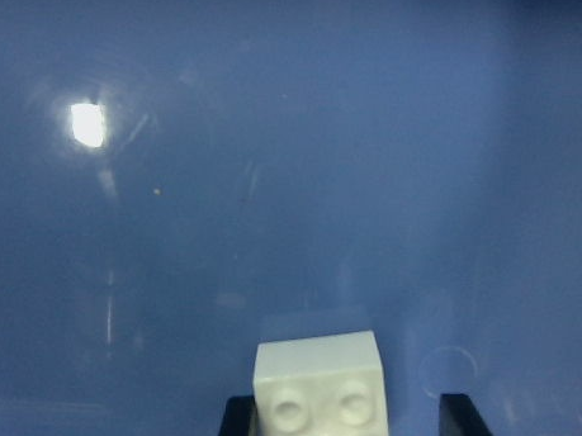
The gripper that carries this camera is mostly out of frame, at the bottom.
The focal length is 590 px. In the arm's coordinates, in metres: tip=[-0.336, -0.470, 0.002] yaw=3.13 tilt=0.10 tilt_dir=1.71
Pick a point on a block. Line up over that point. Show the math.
Block: at (318, 387)
Where the gripper would land: (347, 428)
Error right in the picture ~ -0.008 m
Error up in the picture ~ 0.019 m
Picture right, in the arm's axes = (cos(yaw), sin(yaw)) = (cos(3.13), sin(3.13)) = (-1.000, 0.012)
Picture up, in the arm's axes = (-sin(yaw), cos(yaw)) = (-0.012, -1.000)
Move = error right * picture right + error up * picture up = -0.008 * (-1.000, 0.012) + 0.019 * (-0.012, -1.000) = (0.008, -0.019) m
Target = tip + move = (-0.336, -0.470) + (0.008, -0.019) = (-0.328, -0.489) m
Distance to move = sqrt(0.008**2 + (-0.019)**2) = 0.021 m
Lined up already (within 0.02 m)? 0.021 >= 0.02, so no
